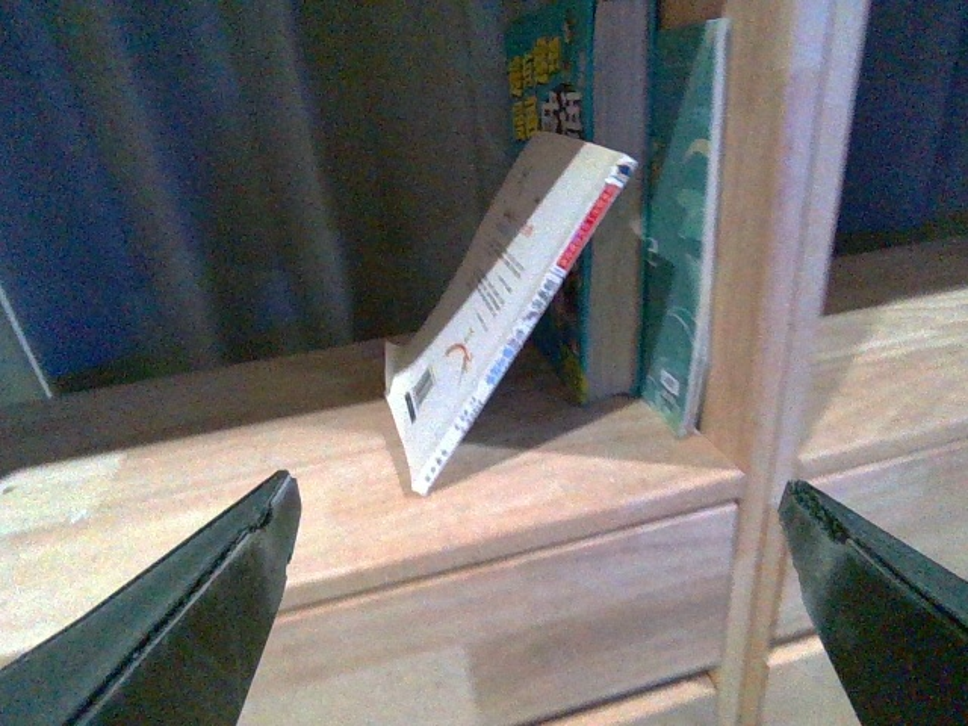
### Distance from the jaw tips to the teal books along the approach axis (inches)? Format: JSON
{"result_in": 9.5}

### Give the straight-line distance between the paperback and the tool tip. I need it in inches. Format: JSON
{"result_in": 9.1}

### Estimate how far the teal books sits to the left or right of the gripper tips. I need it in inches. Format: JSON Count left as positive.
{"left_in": -4.0}

